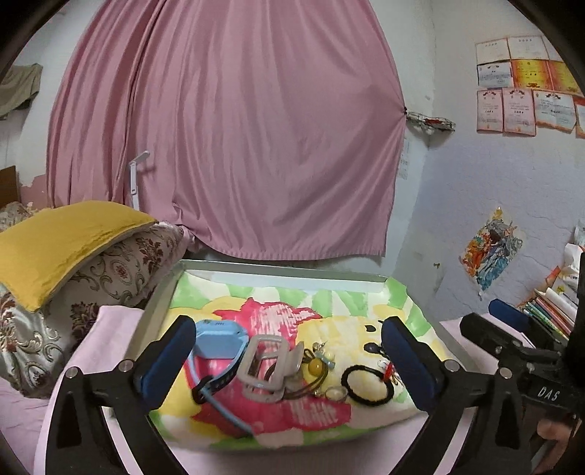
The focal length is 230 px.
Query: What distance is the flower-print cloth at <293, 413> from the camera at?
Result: It's 5.8 in away.
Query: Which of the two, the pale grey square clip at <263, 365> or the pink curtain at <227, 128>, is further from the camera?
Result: The pink curtain, by depth.
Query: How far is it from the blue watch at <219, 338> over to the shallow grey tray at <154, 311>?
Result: Best guess: 3.5 in.
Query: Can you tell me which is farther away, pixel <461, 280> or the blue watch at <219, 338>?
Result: Pixel <461, 280> is deeper.
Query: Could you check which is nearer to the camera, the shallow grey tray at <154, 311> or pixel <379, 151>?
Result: It looks like the shallow grey tray at <154, 311> is nearer.
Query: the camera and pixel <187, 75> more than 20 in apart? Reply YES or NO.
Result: YES.
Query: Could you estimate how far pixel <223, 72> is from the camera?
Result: Estimated at 34.4 in.
